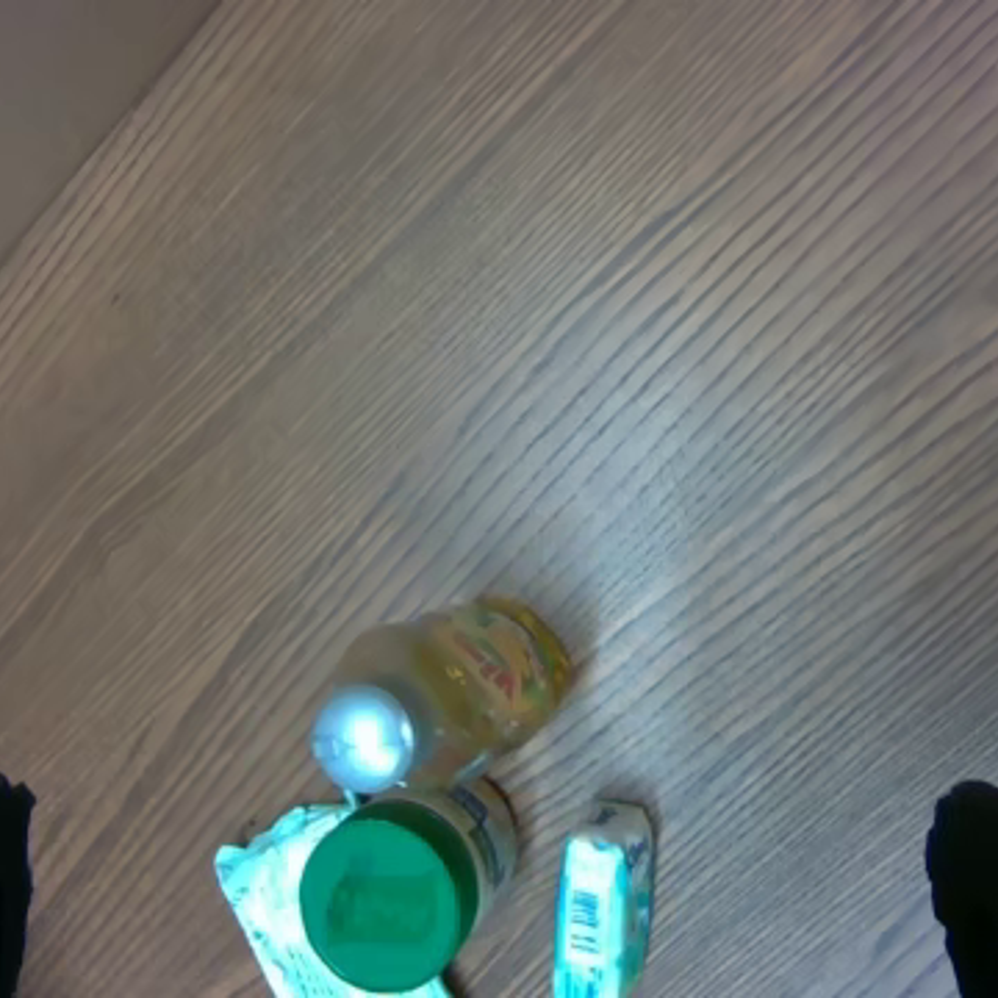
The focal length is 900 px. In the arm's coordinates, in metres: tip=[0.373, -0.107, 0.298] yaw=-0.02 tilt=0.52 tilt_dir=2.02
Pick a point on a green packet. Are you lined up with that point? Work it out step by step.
Green packet: at (605, 874)
Spot straight below the gripper: (683, 599)
Error right in the picture ≈ -0.026 m
Error up in the picture ≈ -0.103 m
Picture right, in the arm's axes = (cos(yaw), sin(yaw)) = (cos(-0.02), sin(-0.02)) = (1.000, -0.020)
Picture up, in the arm's axes = (-sin(yaw), cos(yaw)) = (0.020, 1.000)
Move = error right · picture right + error up · picture up = -0.026 · (1.000, -0.020) + (-0.103) · (0.020, 1.000) = (-0.028, -0.102) m
Goal = tip + move = (0.373, -0.107) + (-0.028, -0.102) = (0.345, -0.209) m
Length of the move = √((-0.028)² + (-0.102)²) = 0.106 m
Lined up (within 0.02 m)? 0.106 ≥ 0.02, so no
